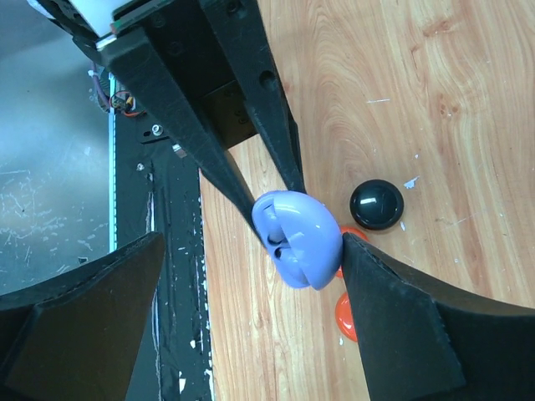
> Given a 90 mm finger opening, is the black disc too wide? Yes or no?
no
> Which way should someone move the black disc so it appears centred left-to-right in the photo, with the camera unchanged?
left
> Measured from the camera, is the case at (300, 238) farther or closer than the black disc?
closer
